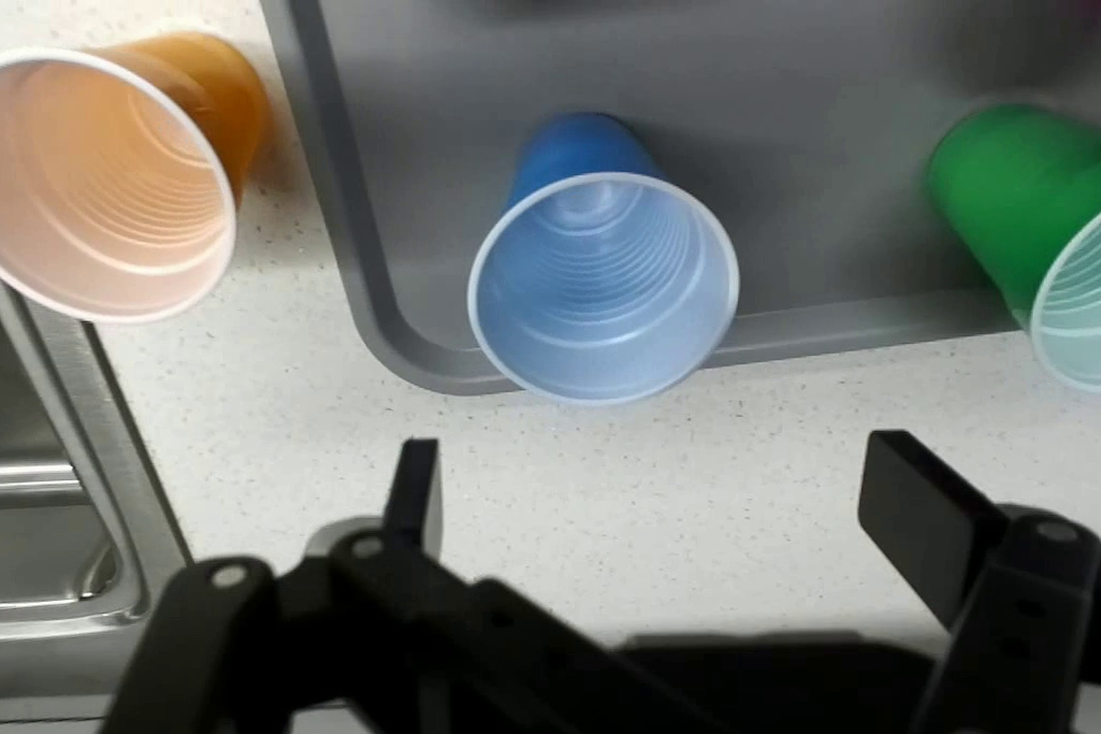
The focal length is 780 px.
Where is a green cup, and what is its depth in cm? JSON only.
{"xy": [1058, 195], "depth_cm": 27.8}
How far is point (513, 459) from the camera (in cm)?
47.1
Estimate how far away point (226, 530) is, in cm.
50.3
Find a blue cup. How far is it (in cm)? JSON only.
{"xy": [605, 281], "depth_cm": 34.6}
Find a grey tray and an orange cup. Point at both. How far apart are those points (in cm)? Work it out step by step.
Grey tray: at (791, 100), depth ≈ 34.9 cm
Orange cup: at (93, 143), depth ≈ 31.5 cm
Offset across the image ≈ 29.4 cm
Depth offset = 34.9 - 31.5 = 3.4 cm
Total distance = √(offset across the image² + depth offset²) = √(29.4² + 3.4²) = 29.6 cm
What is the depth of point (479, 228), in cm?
38.2
